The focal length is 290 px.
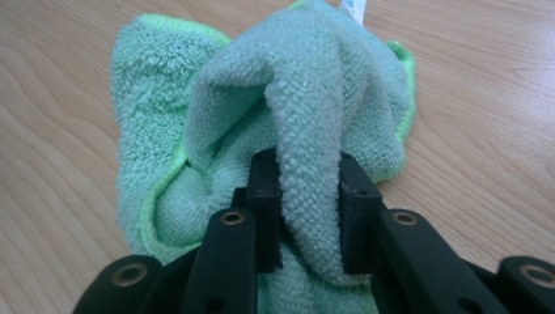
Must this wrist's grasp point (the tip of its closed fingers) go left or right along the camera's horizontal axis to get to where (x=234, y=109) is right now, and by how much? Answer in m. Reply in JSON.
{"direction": "left", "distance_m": 0.022}

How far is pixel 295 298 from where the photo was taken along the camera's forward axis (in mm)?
76

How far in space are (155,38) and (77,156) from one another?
0.322 feet

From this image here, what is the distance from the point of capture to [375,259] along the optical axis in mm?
71

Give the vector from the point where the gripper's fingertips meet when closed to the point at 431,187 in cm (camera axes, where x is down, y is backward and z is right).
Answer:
(0.6, -0.5, 5.5)

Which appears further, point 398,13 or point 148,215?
point 398,13

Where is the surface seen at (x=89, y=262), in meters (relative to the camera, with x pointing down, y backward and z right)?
(0.044, -0.118, -0.078)

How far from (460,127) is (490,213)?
42mm

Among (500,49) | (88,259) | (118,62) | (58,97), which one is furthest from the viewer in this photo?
(58,97)

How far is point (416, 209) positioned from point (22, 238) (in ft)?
0.564

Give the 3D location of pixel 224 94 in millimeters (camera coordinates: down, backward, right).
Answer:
(-18, -83, -15)

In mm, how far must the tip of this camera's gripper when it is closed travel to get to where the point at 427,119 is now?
71

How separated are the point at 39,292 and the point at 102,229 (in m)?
0.031

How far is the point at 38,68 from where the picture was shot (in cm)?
19.7

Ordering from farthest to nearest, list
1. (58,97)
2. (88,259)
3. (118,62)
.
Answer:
(58,97) → (88,259) → (118,62)

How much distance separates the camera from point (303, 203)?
0.246ft

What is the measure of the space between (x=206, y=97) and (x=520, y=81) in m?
0.154

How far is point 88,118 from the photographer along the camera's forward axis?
0.164 m

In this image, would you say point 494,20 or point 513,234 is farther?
point 494,20

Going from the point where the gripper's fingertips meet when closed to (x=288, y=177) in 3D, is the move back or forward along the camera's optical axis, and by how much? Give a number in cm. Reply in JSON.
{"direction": "back", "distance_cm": 3.7}

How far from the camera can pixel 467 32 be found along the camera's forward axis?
0.165 meters

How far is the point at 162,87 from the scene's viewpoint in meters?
0.092

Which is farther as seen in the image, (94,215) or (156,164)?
(94,215)

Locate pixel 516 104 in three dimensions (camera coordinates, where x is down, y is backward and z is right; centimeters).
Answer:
(-2.5, -13.4, 11.4)

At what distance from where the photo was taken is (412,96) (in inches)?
5.50

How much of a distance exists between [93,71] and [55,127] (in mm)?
47

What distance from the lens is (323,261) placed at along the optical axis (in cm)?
7.7
